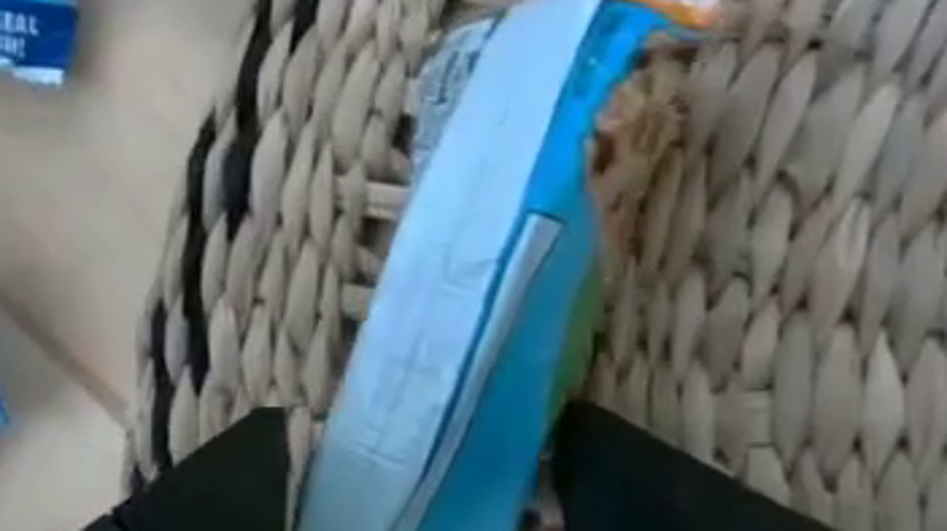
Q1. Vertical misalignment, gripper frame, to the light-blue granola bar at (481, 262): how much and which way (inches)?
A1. 1.1 up

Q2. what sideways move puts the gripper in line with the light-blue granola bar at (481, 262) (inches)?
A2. 0.1 right

